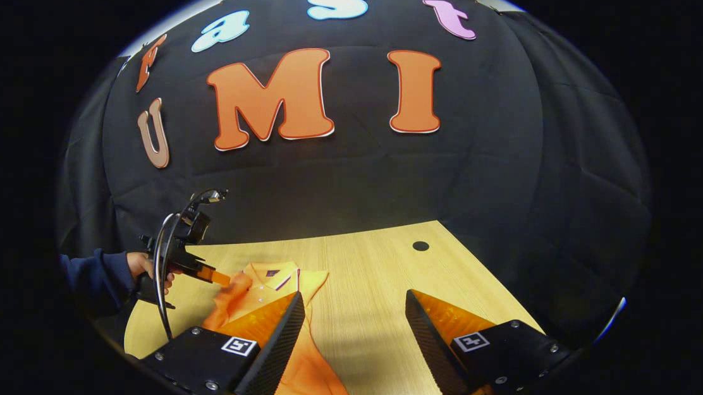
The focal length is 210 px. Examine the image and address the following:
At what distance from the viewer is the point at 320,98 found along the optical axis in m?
0.462

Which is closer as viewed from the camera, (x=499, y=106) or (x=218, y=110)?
(x=218, y=110)

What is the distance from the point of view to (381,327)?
31.2 centimetres

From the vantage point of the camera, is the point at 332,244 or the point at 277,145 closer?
the point at 277,145

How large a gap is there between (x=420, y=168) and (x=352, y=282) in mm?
423

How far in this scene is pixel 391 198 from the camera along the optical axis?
2.102 ft

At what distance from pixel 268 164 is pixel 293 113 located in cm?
17.6

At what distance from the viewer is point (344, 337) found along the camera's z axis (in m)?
0.295

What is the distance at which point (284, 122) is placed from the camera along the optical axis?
48.0 cm

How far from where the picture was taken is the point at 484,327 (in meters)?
0.072

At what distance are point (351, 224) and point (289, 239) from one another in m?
0.220

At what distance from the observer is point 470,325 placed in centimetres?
7.7

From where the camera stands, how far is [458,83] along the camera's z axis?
47.4 cm

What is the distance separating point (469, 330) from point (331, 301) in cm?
38.3

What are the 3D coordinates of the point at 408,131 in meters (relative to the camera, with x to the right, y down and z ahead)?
(0.161, -0.214, 0.539)

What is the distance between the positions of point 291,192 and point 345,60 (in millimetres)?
457

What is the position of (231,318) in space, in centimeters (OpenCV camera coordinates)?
(-26.0, 29.4, 30.7)

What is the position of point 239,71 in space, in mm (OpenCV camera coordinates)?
(-295, -390, 380)

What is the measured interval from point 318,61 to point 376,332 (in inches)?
27.87

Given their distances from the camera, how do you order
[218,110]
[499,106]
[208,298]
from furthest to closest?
1. [499,106]
2. [218,110]
3. [208,298]

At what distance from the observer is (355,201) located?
630mm

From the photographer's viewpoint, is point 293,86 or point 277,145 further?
point 277,145

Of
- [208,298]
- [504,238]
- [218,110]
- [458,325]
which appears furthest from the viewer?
[504,238]
